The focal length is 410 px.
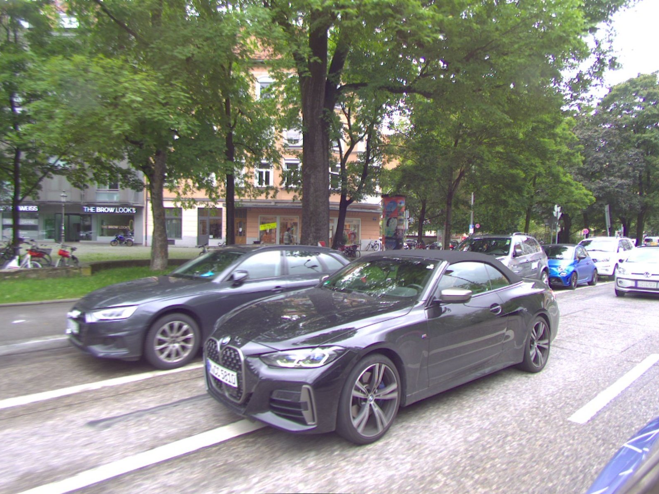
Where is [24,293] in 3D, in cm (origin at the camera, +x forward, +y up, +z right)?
(802, -90, -621)

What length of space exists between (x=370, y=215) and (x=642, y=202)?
23.2 metres

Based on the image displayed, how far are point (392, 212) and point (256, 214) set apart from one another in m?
14.0

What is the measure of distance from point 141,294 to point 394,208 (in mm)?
21672

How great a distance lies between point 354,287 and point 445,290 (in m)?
1.08

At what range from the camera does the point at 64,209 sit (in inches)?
1359

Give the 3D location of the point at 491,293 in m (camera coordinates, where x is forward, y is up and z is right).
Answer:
(4.35, -0.46, 1.68)

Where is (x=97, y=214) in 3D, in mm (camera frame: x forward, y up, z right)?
(34745, 2769, -20313)

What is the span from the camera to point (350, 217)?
122 ft

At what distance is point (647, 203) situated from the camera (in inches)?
1614

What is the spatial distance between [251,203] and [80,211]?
15.3 metres

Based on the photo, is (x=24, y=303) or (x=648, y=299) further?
(x=648, y=299)

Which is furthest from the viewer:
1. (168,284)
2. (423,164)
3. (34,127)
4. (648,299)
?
(423,164)

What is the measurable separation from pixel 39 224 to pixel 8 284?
31204 millimetres

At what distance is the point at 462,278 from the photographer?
472 centimetres

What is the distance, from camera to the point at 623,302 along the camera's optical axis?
10.6m

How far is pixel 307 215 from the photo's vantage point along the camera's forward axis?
1386 cm

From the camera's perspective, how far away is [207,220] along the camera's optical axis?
34.8m

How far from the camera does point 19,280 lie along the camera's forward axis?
33.4 ft

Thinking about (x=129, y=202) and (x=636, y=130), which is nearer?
(x=129, y=202)

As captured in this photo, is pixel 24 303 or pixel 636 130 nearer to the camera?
pixel 24 303

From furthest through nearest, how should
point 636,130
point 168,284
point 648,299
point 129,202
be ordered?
1. point 636,130
2. point 129,202
3. point 648,299
4. point 168,284

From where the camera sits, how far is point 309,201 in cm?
1392
